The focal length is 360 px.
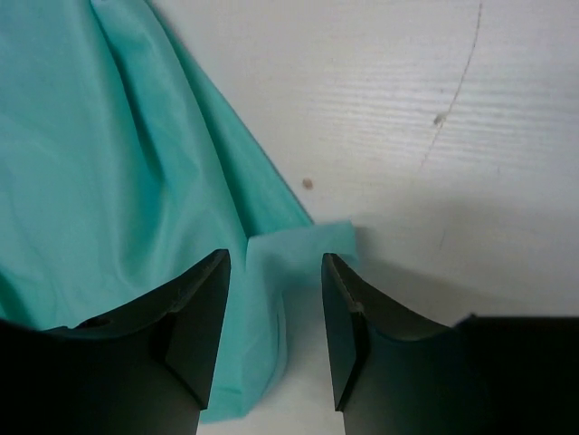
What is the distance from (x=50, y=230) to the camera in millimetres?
307

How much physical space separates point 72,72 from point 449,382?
330 millimetres

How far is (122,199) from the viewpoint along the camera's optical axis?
232 millimetres

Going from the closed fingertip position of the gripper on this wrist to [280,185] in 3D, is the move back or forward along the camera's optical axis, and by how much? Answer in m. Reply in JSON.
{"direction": "forward", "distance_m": 0.058}

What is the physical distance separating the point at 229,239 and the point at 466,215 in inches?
4.96

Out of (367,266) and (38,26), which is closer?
(367,266)

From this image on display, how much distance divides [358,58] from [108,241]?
21.2cm

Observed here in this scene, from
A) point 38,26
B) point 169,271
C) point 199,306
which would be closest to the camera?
point 199,306

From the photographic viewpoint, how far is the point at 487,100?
16.1 cm

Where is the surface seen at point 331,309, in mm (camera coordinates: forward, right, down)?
(124, 15, 30)

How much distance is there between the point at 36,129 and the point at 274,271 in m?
0.26

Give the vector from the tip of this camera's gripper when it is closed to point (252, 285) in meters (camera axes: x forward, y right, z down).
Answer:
(0.041, -0.014, 0.017)

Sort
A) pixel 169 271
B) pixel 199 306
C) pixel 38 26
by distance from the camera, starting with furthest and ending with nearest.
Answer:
1. pixel 38 26
2. pixel 169 271
3. pixel 199 306

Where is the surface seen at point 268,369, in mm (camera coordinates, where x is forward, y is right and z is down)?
(203, -12, 84)

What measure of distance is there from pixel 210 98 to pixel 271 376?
6.80 inches

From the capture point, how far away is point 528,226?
158 mm

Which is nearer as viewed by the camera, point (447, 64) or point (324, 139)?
point (447, 64)

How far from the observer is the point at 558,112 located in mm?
150

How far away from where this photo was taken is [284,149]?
0.675ft

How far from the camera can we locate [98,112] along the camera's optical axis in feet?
0.80

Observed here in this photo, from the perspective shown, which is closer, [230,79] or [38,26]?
[230,79]

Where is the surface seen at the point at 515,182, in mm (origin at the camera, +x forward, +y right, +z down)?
(159, 102, -18)

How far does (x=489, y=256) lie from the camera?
0.543 feet

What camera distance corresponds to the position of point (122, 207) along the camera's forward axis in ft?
0.76

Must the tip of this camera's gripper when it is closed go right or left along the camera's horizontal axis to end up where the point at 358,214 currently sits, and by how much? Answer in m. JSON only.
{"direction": "right", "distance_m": 0.043}

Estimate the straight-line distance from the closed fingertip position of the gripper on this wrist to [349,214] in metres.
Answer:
0.06
